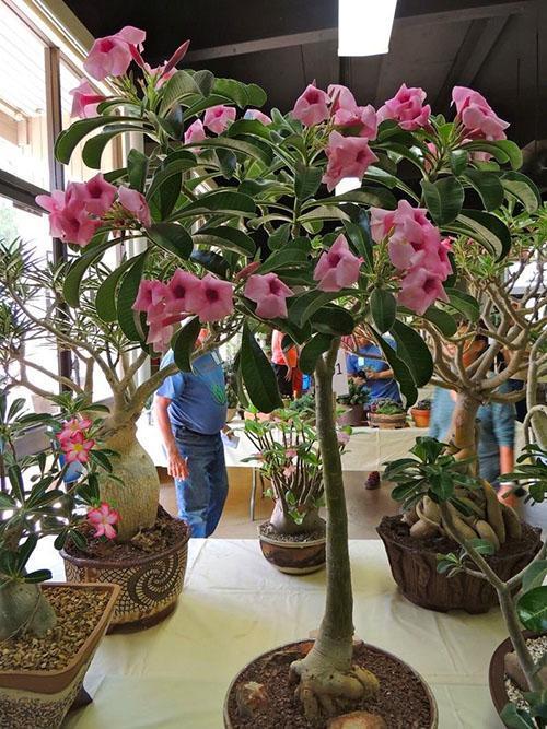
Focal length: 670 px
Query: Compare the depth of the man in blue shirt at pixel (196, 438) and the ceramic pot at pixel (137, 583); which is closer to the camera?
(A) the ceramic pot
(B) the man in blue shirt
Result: A
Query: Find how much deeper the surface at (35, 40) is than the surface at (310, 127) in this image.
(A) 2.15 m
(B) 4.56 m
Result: A
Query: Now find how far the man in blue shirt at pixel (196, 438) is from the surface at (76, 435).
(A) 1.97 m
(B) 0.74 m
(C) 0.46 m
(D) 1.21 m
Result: A
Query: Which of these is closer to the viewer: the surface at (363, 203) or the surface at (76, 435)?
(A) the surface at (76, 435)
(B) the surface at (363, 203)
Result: B
